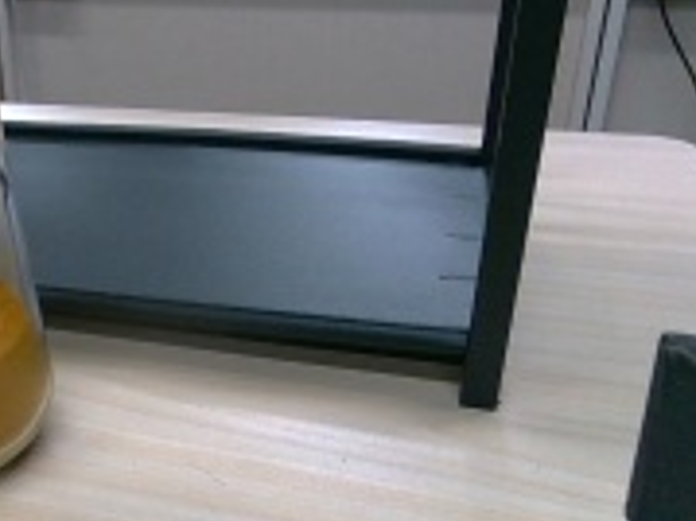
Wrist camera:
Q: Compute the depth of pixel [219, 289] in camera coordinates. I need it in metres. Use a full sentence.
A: The camera is separated from pixel [219, 289] by 0.370 m.
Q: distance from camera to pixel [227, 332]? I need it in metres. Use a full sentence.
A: Looking through the camera, pixel [227, 332] is about 0.333 m away.
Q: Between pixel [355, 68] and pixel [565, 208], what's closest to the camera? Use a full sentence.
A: Pixel [355, 68] and pixel [565, 208] differ in depth, and the closer of them is pixel [565, 208].
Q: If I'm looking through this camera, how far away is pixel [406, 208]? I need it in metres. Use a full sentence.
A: In this image, the depth of pixel [406, 208] is roughly 0.478 m.
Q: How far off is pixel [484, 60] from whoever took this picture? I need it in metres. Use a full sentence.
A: The scene depth at pixel [484, 60] is 1.585 m.
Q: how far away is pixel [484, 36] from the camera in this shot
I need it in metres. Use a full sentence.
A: In this image, the depth of pixel [484, 36] is roughly 1.570 m.
